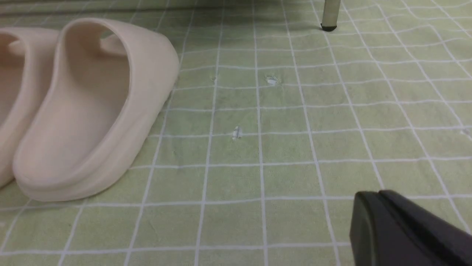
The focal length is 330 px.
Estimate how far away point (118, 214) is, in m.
0.273
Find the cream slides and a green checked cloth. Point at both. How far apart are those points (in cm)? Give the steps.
Cream slides: at (147, 62), depth ~ 33.9 cm
Green checked cloth: at (236, 222), depth ~ 26.0 cm
Gap in the image plane ~ 16.7 cm
Depth gap = 33.9 - 26.0 = 7.9 cm
Distance = sqrt(gap in the image plane**2 + depth gap**2) = sqrt(16.7**2 + 7.9**2) = 18.5 cm
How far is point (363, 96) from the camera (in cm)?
36.3
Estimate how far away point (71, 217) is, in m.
0.274
